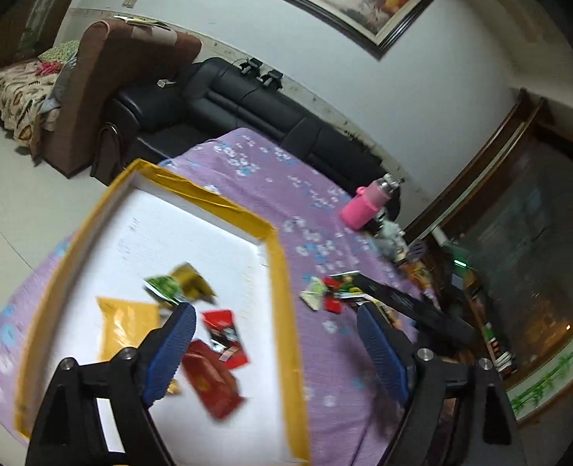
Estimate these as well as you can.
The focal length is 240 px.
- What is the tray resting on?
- A purple patterned tablecloth
- Work out how far point (416, 170) is from the camera's viewpoint. (in centimeters) Round it.
- about 174 cm
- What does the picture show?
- A gripper reaches over a shallow white tray holding a few colourful snack packets, on a table with a patterned purple cloth in a room with a black sofa.
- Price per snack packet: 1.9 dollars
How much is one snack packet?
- 1.9 dollars
- How far does the red candy wrapper @ (224, 336) lie from the point of view of this shot? (in centimeters) Round it.
- about 20 cm
- Give me the direct distance from the red candy wrapper @ (224, 336) to point (165, 105). (in centimeters) Round it.
- about 134 cm
- What's nearer the camera in this picture, point (460, 266) or point (171, 416)?
- point (171, 416)
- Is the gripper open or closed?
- Open
